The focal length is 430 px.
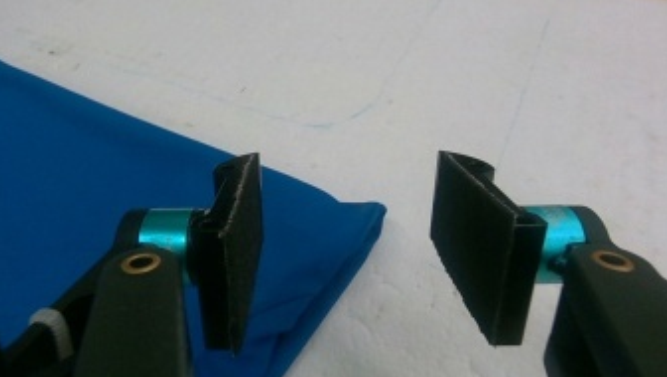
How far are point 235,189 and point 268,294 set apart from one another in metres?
0.086

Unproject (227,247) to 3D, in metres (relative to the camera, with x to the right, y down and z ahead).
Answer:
(-0.019, 0.011, 0.077)

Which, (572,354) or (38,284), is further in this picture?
(38,284)

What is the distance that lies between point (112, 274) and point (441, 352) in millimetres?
126

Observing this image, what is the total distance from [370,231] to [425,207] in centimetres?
3.0

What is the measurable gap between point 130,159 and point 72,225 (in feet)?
0.138

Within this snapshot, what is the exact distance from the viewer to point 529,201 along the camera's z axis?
197 millimetres

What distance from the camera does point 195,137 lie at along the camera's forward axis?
9.11 inches

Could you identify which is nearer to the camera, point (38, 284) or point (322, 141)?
point (38, 284)

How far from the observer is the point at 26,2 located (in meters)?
0.342

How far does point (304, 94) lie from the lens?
0.250 m

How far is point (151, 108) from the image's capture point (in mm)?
249

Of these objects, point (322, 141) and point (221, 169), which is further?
point (322, 141)

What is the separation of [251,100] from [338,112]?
5.2cm

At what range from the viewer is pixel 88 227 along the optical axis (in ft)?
0.632

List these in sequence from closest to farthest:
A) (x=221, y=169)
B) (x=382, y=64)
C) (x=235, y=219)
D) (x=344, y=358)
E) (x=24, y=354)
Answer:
1. (x=24, y=354)
2. (x=235, y=219)
3. (x=221, y=169)
4. (x=344, y=358)
5. (x=382, y=64)

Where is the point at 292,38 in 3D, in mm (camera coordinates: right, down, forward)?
(-28, -100, 287)

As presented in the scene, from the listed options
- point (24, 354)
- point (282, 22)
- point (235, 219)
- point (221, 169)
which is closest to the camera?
point (24, 354)

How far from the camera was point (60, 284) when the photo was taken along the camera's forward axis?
0.574 feet

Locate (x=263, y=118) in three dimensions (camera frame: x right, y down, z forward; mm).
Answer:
(-40, -39, 239)

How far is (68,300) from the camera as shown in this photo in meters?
0.068

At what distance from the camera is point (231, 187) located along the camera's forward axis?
9.2cm

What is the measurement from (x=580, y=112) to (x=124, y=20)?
31.0cm
